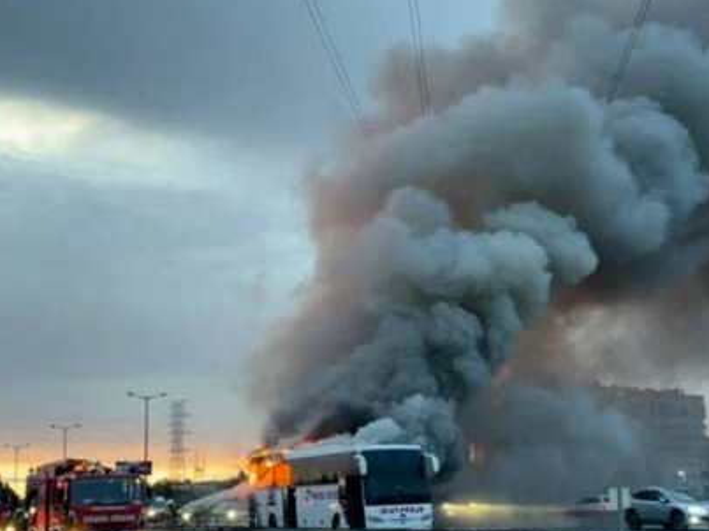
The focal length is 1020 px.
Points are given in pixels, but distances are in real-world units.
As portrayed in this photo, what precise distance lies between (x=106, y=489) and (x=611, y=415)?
3904 cm

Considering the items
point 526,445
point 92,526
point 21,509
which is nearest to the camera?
point 92,526

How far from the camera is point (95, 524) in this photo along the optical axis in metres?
24.3

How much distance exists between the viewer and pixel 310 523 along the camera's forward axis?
33442 mm

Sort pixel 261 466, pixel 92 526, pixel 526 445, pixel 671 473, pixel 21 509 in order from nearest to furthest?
1. pixel 92 526
2. pixel 21 509
3. pixel 261 466
4. pixel 526 445
5. pixel 671 473

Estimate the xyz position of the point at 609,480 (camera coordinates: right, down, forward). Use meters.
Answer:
(13.79, 11.69, 54.03)

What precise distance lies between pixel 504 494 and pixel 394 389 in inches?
401

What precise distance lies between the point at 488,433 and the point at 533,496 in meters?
4.51

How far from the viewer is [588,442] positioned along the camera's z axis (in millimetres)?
54018

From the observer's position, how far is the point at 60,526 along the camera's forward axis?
2485 centimetres

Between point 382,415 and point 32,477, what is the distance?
741 inches

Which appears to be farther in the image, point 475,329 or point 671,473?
point 671,473

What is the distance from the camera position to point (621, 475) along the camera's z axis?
5422cm

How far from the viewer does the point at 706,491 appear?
198ft

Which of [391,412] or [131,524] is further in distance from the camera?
[391,412]

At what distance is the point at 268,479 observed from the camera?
3799 cm

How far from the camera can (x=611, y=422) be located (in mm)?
56222

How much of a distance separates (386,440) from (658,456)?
3683cm

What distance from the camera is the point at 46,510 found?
86.4ft

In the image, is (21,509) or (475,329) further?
(475,329)

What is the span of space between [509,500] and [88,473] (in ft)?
96.0

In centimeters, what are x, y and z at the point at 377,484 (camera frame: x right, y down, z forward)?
(69, 655, 3015)

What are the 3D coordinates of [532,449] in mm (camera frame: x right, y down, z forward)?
(9437, 9794, 53306)
